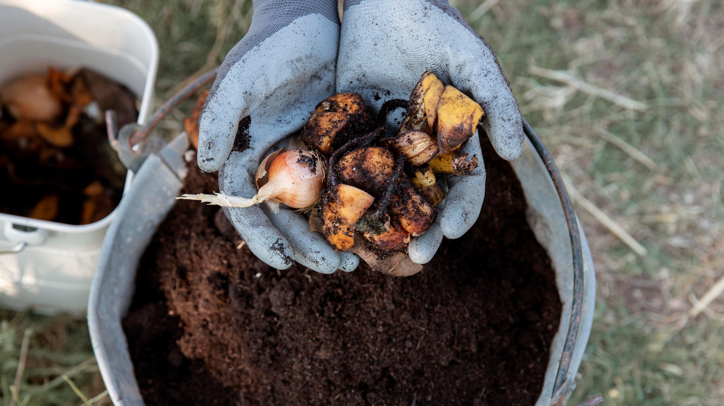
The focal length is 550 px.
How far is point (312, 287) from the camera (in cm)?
43.6
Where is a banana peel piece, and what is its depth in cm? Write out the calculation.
Position in the image: (456, 118)
Endpoints: (449, 151), (461, 92)
Span in pixels = √((461 − 449)² + (151 − 92)²) = 60 px
True span ≈ 3.9 cm
Depth = focal length × true span / span in pixels = 550 × 3.9 / 60 = 35.8 cm
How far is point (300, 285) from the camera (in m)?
0.437
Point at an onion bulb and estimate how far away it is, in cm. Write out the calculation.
Position in the image: (282, 184)
Endpoints: (177, 198), (324, 170)
Span in pixels = √((324 − 177)² + (198 − 170)²) = 150 px
True span ≈ 10.2 cm
Depth = focal length × true span / span in pixels = 550 × 10.2 / 150 = 37.4 cm
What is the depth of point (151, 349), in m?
0.464
